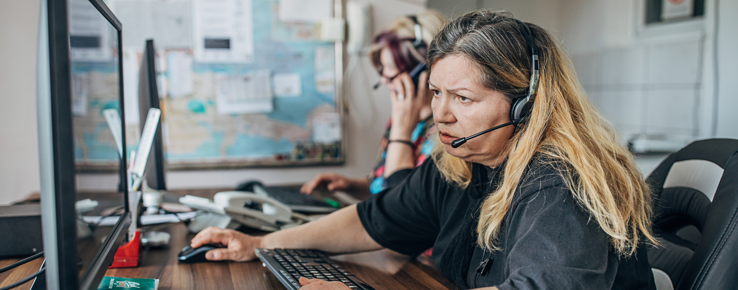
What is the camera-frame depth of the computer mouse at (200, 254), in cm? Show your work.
Edge pixels: (180, 251), (223, 247)
True span across the view ≈ 9.0 cm
Span in pixels = √((223 − 180)² + (251 − 247)²) = 43 px
Focal length ≈ 470 px
Depth = focal length × true span / span in pixels = 470 × 9.0 / 43 = 98.4 cm
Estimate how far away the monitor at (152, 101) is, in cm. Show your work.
Edge pixels: (146, 40), (159, 190)
True span across the view ≈ 38.7 cm
Span in pixels = √((159 − 146)² + (190 − 40)²) = 151 px
Depth = focal length × true span / span in pixels = 470 × 38.7 / 151 = 120.5 cm
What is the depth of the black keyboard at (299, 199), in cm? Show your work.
Edge pixels: (261, 187), (338, 208)
True span across the view ≈ 25.7 cm
Span in pixels = √((338 − 261)² + (208 − 187)²) = 80 px
Depth = focal length × true span / span in pixels = 470 × 25.7 / 80 = 151.0 cm
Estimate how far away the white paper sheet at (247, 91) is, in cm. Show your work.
Edge pixels: (216, 91), (272, 91)
True span across the view ≈ 24.8 cm
Span in pixels = 272 − 216 = 56 px
Depth = focal length × true span / span in pixels = 470 × 24.8 / 56 = 208.1 cm
